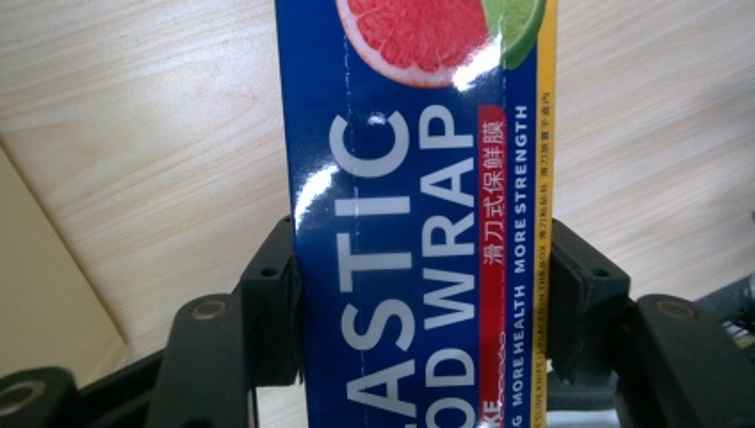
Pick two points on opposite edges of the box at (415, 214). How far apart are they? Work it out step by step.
Physical size ≈ 5.2 cm
Endpoints: (294, 214), (549, 214)
Size in the image = 549 − 294 = 255 px
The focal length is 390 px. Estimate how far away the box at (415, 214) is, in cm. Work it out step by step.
Distance from the camera = focal length × physical size ÷ size in the image = 390 × 5.2 ÷ 255 = 8.0 cm
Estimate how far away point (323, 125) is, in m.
0.075
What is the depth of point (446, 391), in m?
0.083
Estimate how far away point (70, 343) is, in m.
0.169
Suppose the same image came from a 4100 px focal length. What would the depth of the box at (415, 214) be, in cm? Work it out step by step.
Distance from the camera = focal length × physical size ÷ size in the image = 4100 × 5.2 ÷ 255 = 83.6 cm
